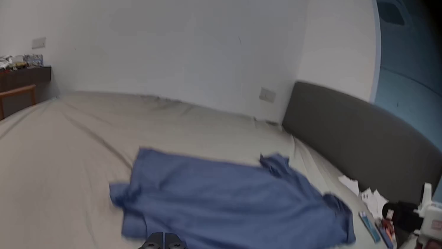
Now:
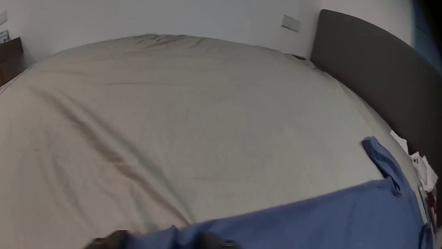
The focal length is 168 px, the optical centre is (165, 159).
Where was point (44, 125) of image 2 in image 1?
[94, 150]
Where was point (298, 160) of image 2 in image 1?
[209, 182]
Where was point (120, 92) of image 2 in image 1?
[133, 142]
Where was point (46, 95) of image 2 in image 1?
[88, 132]
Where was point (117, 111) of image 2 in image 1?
[133, 152]
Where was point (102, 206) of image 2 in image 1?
[127, 182]
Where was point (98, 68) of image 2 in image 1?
[119, 122]
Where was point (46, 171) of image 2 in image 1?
[102, 169]
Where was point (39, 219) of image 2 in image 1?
[100, 183]
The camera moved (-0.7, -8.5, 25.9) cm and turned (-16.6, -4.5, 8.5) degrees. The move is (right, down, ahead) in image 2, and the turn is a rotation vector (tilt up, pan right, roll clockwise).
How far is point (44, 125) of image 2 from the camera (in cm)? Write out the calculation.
Same point in image 1: (94, 150)
Lens distortion: too large to triangulate
Depth by eye ≈ 20.7 cm
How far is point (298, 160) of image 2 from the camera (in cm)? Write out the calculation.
Same point in image 1: (209, 182)
Lens distortion: too large to triangulate
Depth by eye ≈ 15.4 cm
